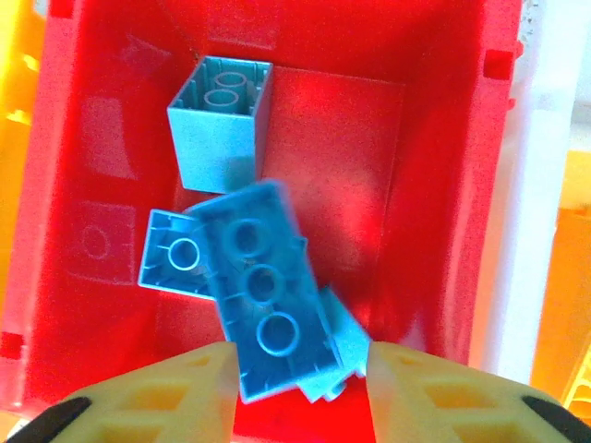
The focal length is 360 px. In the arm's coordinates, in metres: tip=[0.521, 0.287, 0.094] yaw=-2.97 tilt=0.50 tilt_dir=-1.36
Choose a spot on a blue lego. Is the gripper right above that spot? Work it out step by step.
Blue lego: pixel (263, 305)
Going straight down, the gripper lands at: (303, 329)
Gap right in the image ≈ -0.014 m
Gap up in the image ≈ 0.008 m
Image right, in the arm's axes = (cos(yaw), sin(yaw)) = (cos(-2.97), sin(-2.97)) = (-0.985, -0.171)
Image up, in the arm's axes = (-sin(yaw), cos(yaw)) = (0.171, -0.985)
Move = gap right * image right + gap up * image up = -0.014 * (-0.985, -0.171) + 0.008 * (0.171, -0.985) = (0.015, -0.005) m
Goal = tip + move = (0.521, 0.287) + (0.015, -0.005) = (0.536, 0.282) m
Distance to move = sqrt(0.015^2 + (-0.005)^2) = 0.016 m
Lined up (within 0.02 m)? 0.016 < 0.02, so yes
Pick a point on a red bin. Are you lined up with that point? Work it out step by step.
Red bin: pixel (443, 185)
Going straight down, the gripper lands at: (303, 329)
Gap right in the image ≈ 0.040 m
Gap up in the image ≈ 0.046 m
Image right, in the arm's axes = (cos(yaw), sin(yaw)) = (cos(-2.97), sin(-2.97)) = (-0.985, -0.171)
Image up, in the arm's axes = (-sin(yaw), cos(yaw)) = (0.171, -0.985)
Move = gap right * image right + gap up * image up = 0.040 * (-0.985, -0.171) + 0.046 * (0.171, -0.985) = (-0.032, -0.052) m
Goal = tip + move = (0.521, 0.287) + (-0.032, -0.052) = (0.489, 0.235) m
Distance to move = sqrt((-0.032)^2 + (-0.052)^2) = 0.061 m
Lined up (within 0.02 m)? 0.061 >= 0.02, so no
